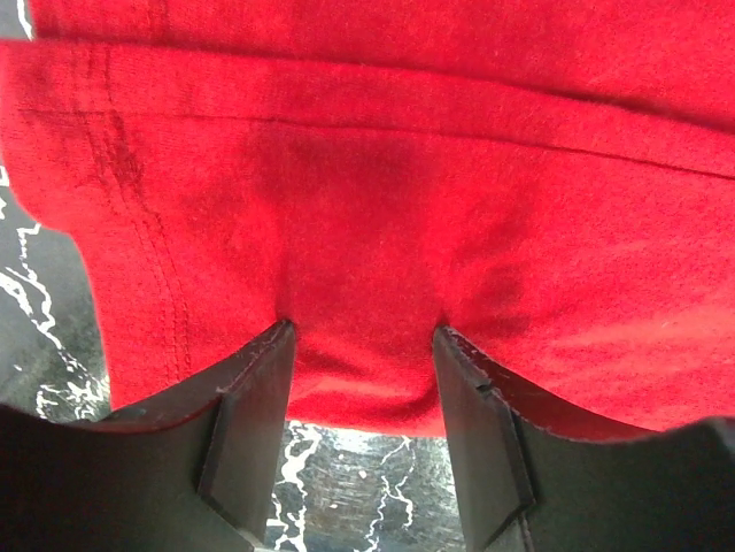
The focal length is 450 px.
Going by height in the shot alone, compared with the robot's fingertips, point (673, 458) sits lower.
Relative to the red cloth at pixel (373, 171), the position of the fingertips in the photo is lower.
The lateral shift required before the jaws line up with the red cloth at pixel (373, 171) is 3 millimetres right.
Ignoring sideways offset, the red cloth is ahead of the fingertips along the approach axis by 16 millimetres.
